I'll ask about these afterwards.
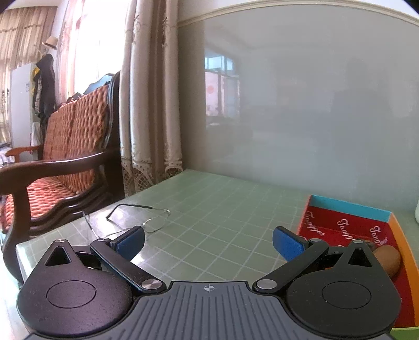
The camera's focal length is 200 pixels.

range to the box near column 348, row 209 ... 27.3 centimeters
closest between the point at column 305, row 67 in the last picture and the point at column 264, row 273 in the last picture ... The point at column 264, row 273 in the last picture
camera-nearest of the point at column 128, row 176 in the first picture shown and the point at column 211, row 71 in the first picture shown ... The point at column 211, row 71 in the first picture shown
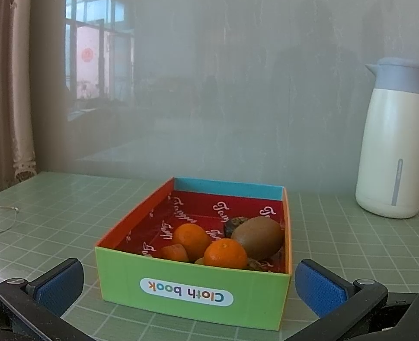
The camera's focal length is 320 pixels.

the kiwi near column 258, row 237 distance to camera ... 34.7 centimeters
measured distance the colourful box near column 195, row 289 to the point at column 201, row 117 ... 45.9 centimeters
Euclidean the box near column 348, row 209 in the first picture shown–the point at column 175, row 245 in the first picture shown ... 29.5 centimeters
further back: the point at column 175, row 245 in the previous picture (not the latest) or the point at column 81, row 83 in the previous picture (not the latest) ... The point at column 81, row 83 in the previous picture (not the latest)
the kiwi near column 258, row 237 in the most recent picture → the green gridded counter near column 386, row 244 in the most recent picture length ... 20.9 centimeters
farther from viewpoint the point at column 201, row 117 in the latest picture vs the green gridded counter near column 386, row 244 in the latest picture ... The point at column 201, row 117 in the latest picture
